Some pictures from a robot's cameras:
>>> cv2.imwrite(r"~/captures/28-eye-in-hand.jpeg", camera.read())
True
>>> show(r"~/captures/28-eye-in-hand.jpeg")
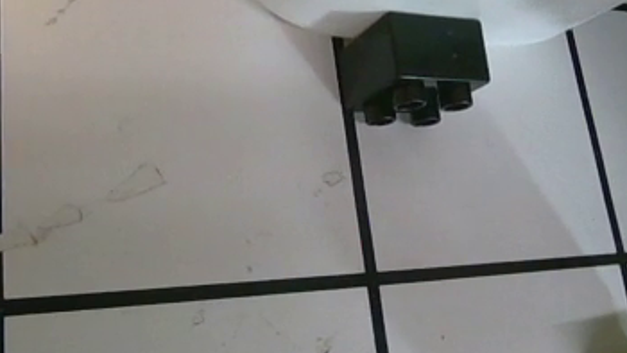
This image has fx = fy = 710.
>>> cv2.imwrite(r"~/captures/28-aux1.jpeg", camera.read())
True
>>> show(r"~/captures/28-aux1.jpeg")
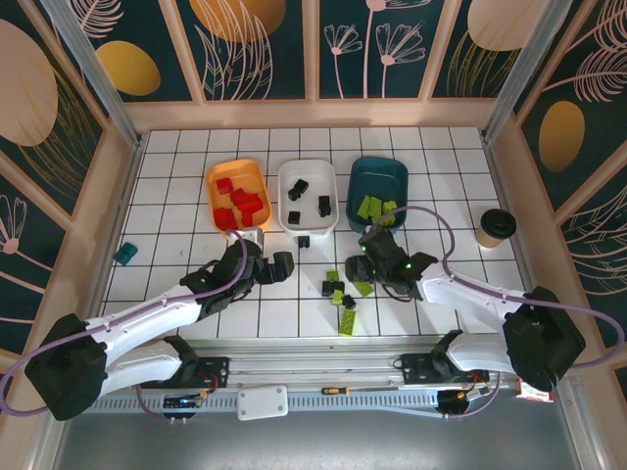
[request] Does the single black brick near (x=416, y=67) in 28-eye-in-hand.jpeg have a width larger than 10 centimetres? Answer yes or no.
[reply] no
